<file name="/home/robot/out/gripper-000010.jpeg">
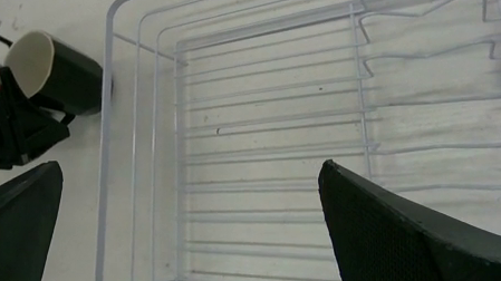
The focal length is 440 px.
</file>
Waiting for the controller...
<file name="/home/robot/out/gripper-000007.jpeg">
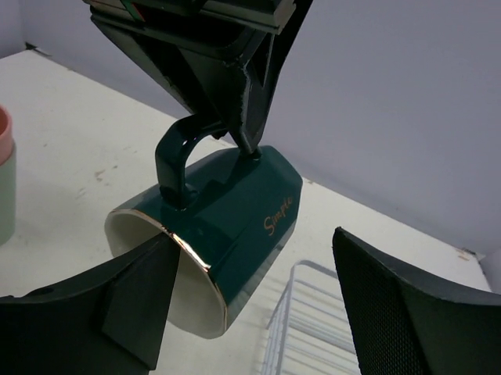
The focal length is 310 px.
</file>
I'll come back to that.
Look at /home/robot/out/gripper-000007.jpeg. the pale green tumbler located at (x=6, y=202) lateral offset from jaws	left by 26 cm
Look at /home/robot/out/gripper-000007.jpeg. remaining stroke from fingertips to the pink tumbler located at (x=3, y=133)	13 cm
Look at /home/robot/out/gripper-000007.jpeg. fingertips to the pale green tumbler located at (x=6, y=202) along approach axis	11 cm
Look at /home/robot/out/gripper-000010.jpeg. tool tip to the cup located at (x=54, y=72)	35 cm
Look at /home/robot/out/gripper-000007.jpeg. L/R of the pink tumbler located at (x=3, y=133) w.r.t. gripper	left
